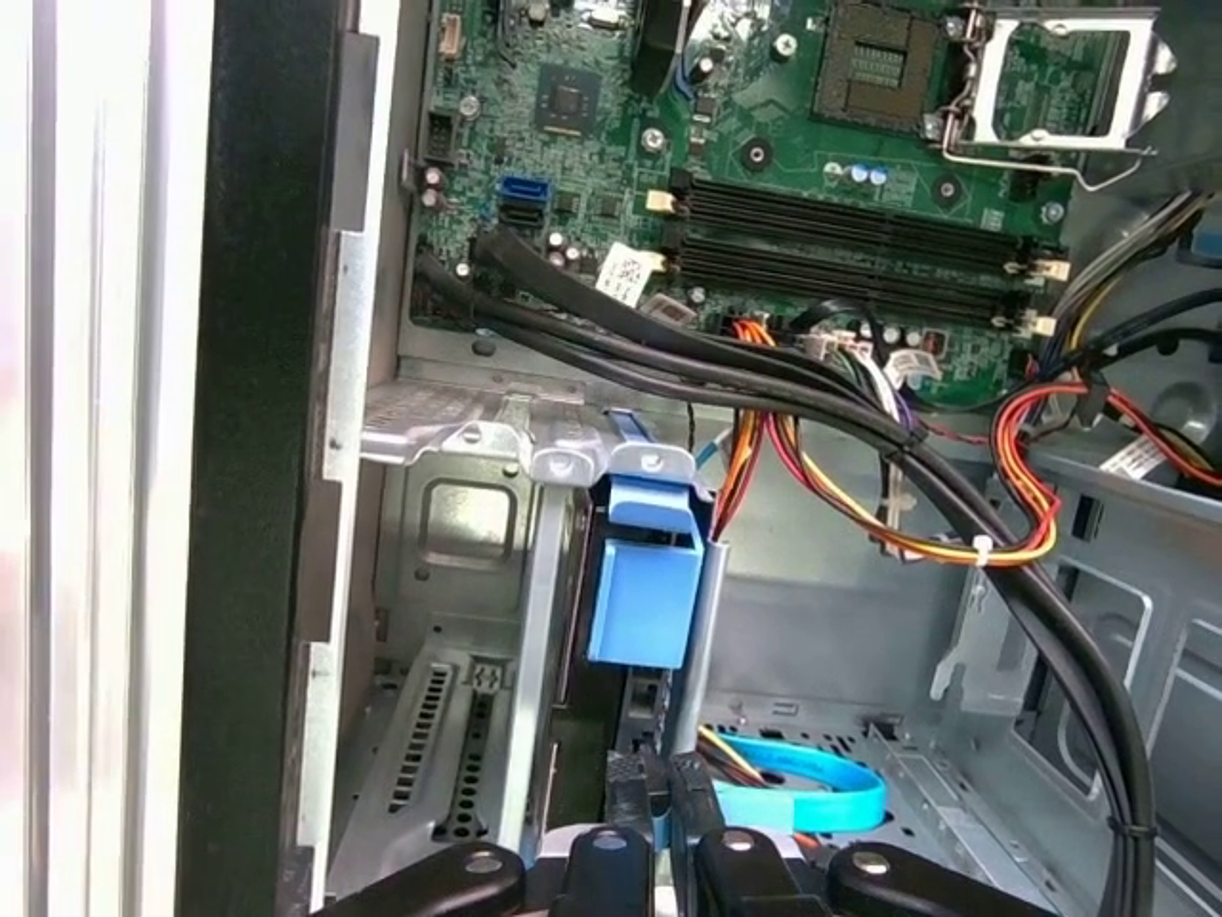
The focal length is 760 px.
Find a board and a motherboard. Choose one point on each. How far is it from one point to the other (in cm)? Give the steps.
Board: pixel (537, 100), depth ~ 26.6 cm
Motherboard: pixel (757, 153), depth ~ 27.5 cm
Gap in the image plane ~ 8.1 cm
Depth gap = 27.5 - 26.6 = 0.9 cm
Total distance = sqrt(gap in the image plane**2 + depth gap**2) = sqrt(8.1**2 + 0.9**2) = 8.1 cm
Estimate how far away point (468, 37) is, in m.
0.260
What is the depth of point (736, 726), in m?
0.324
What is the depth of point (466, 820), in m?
0.214
